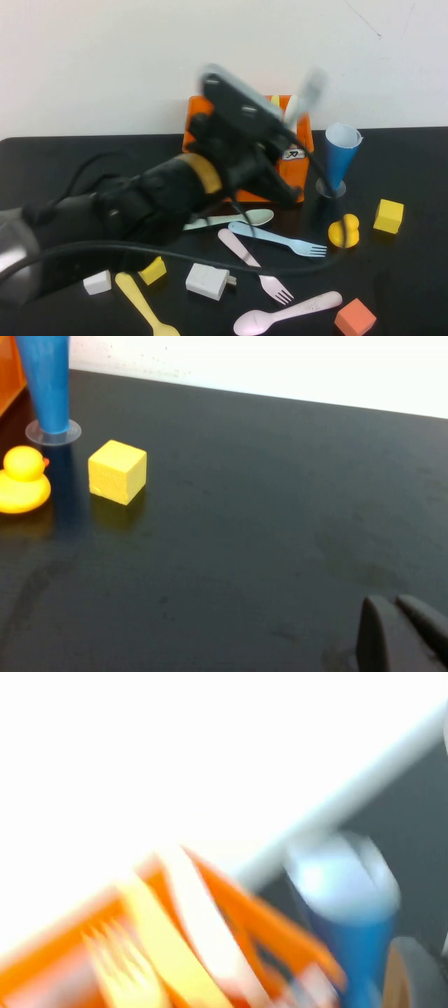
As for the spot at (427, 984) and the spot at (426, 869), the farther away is the spot at (426, 869).
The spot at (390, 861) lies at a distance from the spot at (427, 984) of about 57.5cm.
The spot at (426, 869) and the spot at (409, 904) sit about 5.6cm from each other.
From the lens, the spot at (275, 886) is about 65.1cm away.
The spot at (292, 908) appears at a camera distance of 62.3cm.
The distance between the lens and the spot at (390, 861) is 64.3cm.
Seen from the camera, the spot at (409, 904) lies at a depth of 59.3cm.
